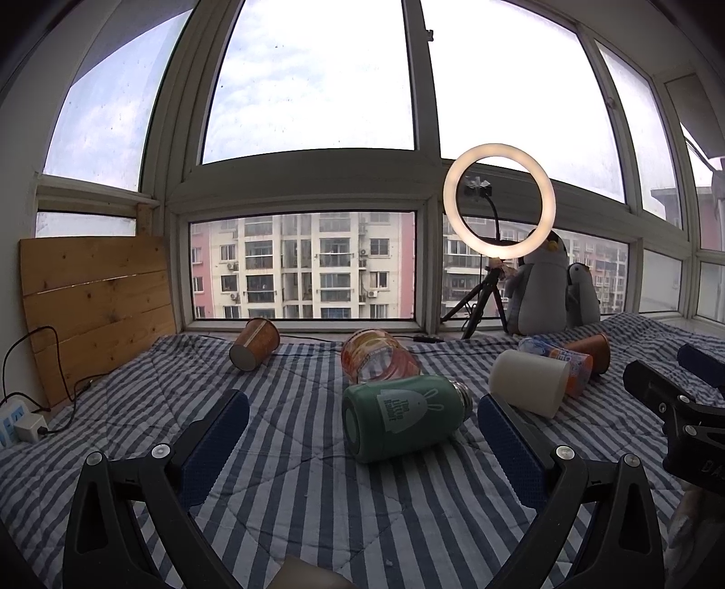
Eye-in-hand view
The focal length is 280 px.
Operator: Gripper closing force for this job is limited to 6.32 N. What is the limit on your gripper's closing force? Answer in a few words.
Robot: 6.32 N
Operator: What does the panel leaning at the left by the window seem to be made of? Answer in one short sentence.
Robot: It seems to be made of wooden planks.
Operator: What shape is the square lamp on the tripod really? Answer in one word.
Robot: Round
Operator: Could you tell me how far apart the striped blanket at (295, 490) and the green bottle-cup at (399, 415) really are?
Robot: The actual distance between the striped blanket at (295, 490) and the green bottle-cup at (399, 415) is close to 0.109m.
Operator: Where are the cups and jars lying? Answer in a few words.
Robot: On striped fabric by windows
